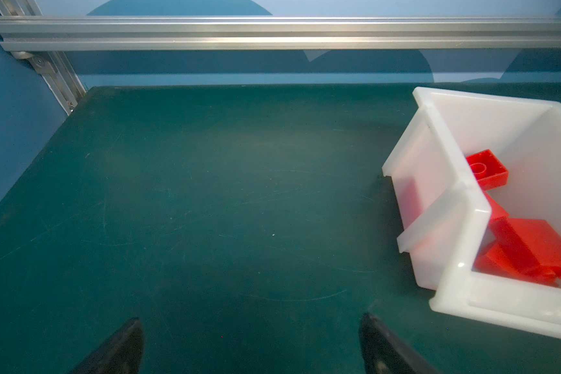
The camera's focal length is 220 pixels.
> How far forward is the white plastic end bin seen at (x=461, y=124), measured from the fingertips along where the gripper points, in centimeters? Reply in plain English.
The axial distance from the jaws to the white plastic end bin seen at (x=461, y=124) is 15.5 centimeters.
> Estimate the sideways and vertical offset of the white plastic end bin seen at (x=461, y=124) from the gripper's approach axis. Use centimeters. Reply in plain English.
Aligning the claw with the white plastic end bin seen at (x=461, y=124) in the gripper's own frame takes 20.8 centimeters to the right and 4.4 centimeters up.
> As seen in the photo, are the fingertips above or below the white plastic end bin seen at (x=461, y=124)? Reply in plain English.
The fingertips appear below the white plastic end bin seen at (x=461, y=124) in the photo.
